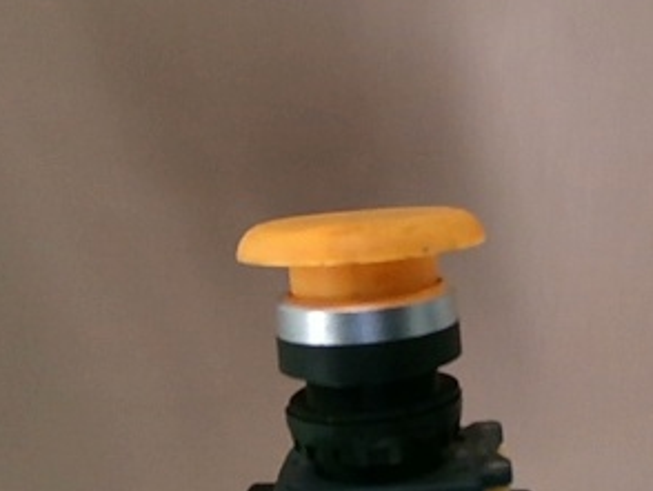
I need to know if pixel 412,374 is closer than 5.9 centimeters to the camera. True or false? False.
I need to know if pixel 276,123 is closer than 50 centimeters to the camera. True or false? True.
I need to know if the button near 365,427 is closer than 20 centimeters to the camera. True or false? True.
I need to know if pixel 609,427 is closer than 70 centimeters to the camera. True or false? True.
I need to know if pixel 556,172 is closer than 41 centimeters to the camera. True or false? True.
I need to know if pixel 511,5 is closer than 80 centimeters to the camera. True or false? True.
